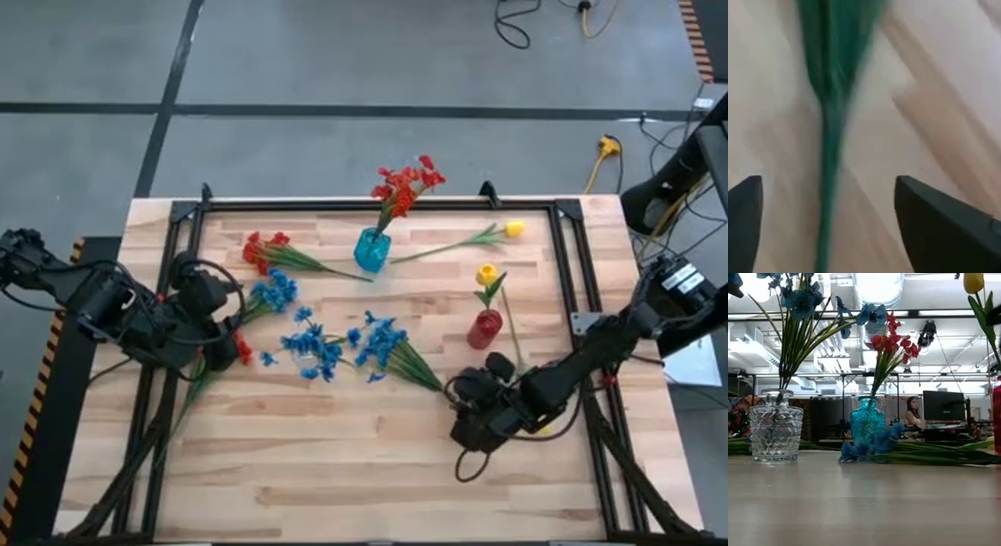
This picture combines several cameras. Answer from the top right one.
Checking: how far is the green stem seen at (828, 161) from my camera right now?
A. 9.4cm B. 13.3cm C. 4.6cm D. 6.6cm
B
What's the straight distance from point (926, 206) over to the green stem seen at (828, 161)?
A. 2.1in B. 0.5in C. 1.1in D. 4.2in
A
